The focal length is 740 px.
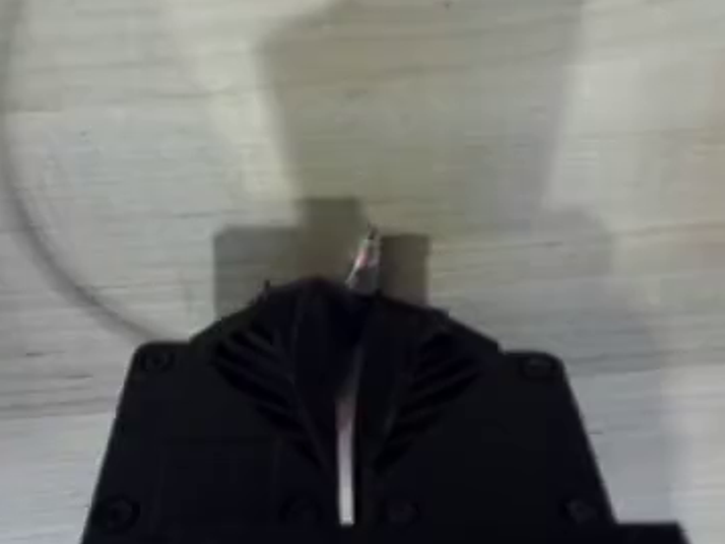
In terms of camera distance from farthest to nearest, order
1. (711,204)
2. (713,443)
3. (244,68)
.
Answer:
1. (713,443)
2. (711,204)
3. (244,68)

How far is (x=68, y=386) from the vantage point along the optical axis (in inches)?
8.42

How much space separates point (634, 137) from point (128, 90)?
12.6 cm

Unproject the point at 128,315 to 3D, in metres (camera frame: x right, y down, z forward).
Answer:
(-0.065, 0.012, 0.205)

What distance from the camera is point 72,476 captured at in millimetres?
228

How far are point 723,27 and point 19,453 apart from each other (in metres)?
0.226

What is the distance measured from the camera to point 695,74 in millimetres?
183

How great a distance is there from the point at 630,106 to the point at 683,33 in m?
0.020

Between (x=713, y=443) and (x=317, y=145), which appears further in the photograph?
(x=713, y=443)

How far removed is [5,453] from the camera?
0.223 m

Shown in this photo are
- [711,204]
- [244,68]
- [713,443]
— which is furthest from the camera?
[713,443]

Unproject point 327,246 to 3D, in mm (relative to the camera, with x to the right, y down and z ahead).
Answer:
(-9, -7, 198)

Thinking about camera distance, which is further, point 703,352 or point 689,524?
point 689,524

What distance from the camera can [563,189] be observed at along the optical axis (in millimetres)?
194

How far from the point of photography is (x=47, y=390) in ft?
0.703

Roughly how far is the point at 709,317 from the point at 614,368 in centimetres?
3.0

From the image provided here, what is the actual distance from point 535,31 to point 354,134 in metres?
0.050

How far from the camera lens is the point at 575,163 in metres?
0.191

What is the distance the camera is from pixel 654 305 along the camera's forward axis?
8.28 inches

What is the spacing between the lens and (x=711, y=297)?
210 mm

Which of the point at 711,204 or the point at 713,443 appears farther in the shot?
the point at 713,443

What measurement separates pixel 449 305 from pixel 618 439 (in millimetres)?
72

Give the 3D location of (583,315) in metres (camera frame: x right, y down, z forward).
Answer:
(0.062, 0.012, 0.211)
